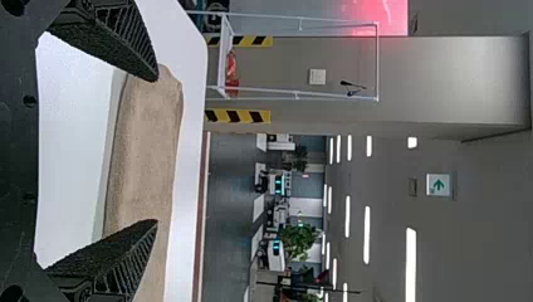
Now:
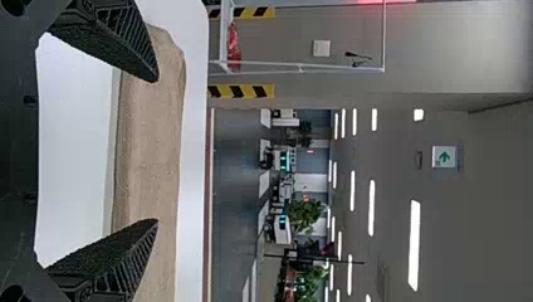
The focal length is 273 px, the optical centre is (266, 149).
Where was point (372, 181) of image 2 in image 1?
[367, 208]
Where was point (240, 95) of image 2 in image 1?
[237, 119]
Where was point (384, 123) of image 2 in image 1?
[378, 150]
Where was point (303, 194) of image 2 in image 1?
[298, 219]
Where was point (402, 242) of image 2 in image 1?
[399, 271]
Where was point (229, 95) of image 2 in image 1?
[226, 119]
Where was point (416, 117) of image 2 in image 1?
[410, 145]
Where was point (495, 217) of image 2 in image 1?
[492, 247]
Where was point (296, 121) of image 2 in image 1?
[291, 145]
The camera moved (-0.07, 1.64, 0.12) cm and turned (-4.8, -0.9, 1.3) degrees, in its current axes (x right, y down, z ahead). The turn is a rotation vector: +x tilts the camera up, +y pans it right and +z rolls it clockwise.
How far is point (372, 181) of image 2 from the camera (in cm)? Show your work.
Same point in image 1: (367, 208)
Lens distortion: small
Without the rotation = (367, 208) rotated by (4.8, 0.9, -1.3) degrees = (371, 182)
Disparity in x = 371 − 372 = -1 px, too small to triangulate
Depth ≈ 630.2 cm
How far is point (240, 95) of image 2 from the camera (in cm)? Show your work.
Same point in image 1: (237, 119)
Lens distortion: small
Without the rotation = (237, 119) rotated by (4.8, 0.9, -1.3) degrees = (240, 96)
Disparity in y = 96 − 95 = 1 px, too small to triangulate
Depth ≈ 221.2 cm
